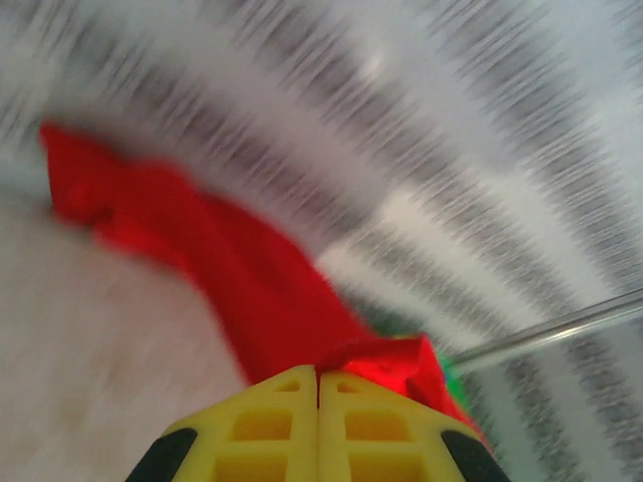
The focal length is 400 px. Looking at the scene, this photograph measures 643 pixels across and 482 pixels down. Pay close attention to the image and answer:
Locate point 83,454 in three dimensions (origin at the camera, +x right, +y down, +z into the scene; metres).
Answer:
(-0.222, 0.202, 0.376)

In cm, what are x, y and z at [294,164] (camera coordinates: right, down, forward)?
(-2.4, -9.7, 48.0)

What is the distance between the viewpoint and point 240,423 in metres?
0.071

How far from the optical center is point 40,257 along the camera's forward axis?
1.411ft

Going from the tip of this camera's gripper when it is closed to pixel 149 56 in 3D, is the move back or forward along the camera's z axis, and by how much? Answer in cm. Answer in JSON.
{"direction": "forward", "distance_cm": 27.2}

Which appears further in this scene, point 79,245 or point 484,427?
point 484,427

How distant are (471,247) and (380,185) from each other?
219 millimetres

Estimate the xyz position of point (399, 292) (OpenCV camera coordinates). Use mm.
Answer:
(155, 89, 726)

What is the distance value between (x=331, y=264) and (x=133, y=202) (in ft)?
1.047

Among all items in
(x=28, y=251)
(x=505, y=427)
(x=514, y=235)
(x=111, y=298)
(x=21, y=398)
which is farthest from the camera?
(x=505, y=427)

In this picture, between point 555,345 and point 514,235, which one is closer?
point 514,235

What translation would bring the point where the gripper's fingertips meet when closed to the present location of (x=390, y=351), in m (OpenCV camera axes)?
(0.017, -0.009, 0.000)

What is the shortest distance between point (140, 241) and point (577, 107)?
1.759ft

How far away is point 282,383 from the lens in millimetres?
82

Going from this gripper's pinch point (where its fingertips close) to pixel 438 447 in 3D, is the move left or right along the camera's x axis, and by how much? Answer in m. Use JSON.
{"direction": "right", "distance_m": 0.018}

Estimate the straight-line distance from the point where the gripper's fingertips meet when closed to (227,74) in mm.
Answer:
365

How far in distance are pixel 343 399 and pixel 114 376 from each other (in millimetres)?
436

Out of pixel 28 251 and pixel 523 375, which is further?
pixel 523 375

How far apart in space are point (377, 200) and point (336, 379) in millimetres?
468

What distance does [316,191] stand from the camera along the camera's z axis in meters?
0.517

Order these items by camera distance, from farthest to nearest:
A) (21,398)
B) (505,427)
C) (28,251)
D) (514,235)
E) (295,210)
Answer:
(505,427)
(514,235)
(295,210)
(28,251)
(21,398)

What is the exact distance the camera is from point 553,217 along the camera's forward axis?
1.926 feet

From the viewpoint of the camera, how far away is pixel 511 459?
0.813 metres

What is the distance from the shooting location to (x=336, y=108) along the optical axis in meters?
0.424

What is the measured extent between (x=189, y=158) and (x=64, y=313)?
8.59 inches

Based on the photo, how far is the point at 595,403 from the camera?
75.6 cm

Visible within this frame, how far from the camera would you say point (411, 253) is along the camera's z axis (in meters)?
0.635
